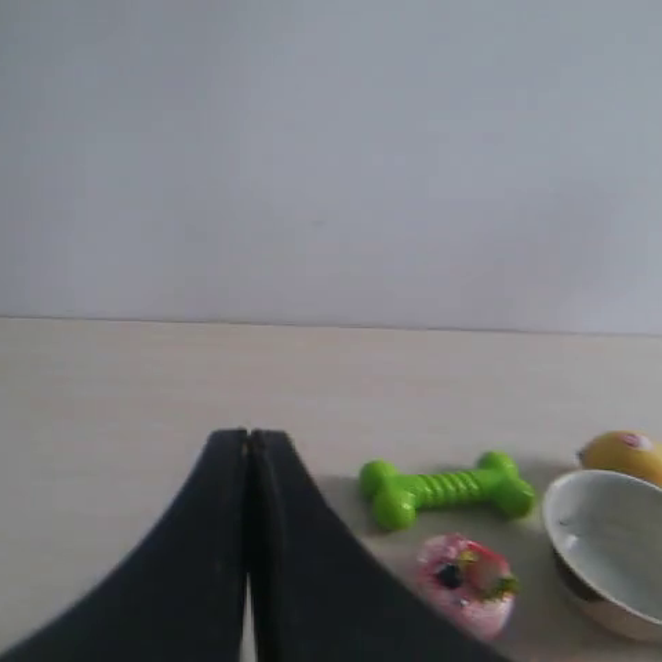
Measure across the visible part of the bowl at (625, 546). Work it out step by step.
Actual size: about 12.0 cm
Opposite edges: (616, 472), (616, 632)
Size in pixels = 632 - 472 = 160 px
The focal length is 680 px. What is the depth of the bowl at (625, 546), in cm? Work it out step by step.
Distance = focal length * actual size / size in pixels = 680 * 12.0 / 160 = 51.0 cm
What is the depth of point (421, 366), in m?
0.70
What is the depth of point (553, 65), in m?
0.60
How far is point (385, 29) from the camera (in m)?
0.57
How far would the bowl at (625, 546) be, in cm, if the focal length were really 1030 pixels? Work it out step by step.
Distance = focal length * actual size / size in pixels = 1030 * 12.0 / 160 = 77.2 cm
